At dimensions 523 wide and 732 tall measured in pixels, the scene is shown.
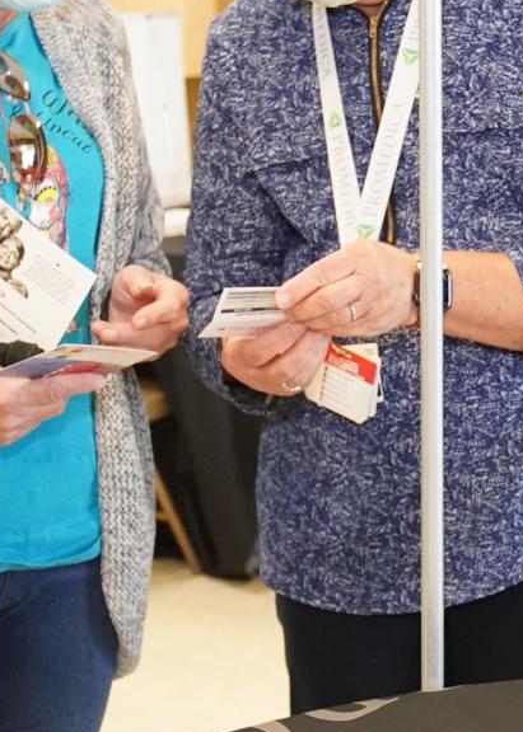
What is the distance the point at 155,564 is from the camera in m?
4.81

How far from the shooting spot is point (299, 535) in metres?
1.91

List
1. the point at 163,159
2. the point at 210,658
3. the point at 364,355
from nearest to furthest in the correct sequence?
the point at 364,355, the point at 210,658, the point at 163,159

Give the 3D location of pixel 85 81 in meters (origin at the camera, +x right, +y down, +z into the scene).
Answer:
(-0.19, -0.30, 1.94)

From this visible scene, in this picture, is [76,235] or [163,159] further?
[163,159]

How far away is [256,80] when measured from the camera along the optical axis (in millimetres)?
1898

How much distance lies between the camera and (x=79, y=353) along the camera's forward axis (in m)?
1.67

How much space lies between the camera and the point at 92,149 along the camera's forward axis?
6.30ft

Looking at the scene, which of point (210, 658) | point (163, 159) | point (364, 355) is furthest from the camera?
point (163, 159)

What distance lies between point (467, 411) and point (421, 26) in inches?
17.2

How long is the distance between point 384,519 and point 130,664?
1.17 feet

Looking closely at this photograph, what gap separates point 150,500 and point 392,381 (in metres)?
0.32

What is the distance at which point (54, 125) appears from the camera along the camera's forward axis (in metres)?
1.88

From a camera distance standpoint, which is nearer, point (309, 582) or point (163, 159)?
point (309, 582)

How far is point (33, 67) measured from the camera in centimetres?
192

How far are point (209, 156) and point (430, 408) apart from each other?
492 mm

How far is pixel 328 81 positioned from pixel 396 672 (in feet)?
1.99

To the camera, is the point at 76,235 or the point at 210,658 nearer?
the point at 76,235

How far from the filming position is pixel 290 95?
1.87 meters

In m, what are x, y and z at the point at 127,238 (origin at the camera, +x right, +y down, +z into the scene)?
(-0.14, -0.14, 1.98)

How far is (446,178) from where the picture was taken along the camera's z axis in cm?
179

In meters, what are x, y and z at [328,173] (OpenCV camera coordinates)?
(0.07, -0.19, 1.85)

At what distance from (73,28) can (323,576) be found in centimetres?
64
